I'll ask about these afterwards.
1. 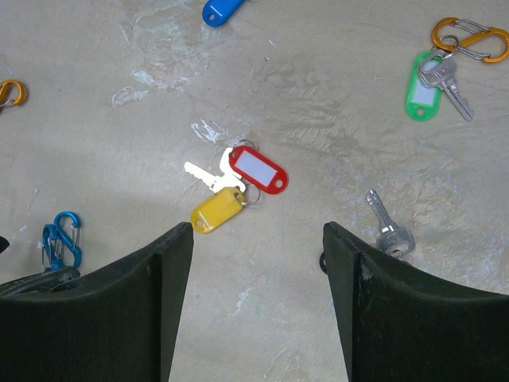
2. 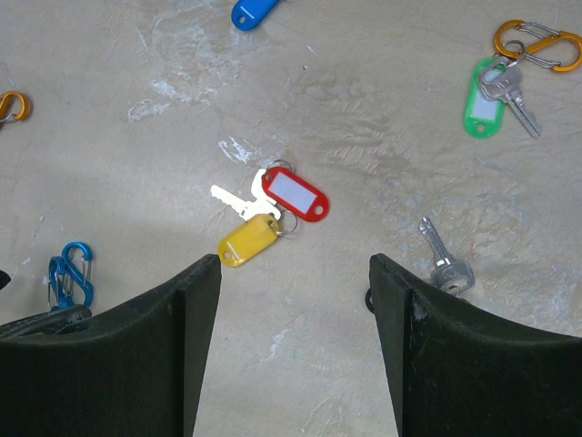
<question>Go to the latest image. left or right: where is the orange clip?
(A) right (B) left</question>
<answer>(A)</answer>
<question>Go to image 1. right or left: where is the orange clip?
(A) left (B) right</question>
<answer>(B)</answer>
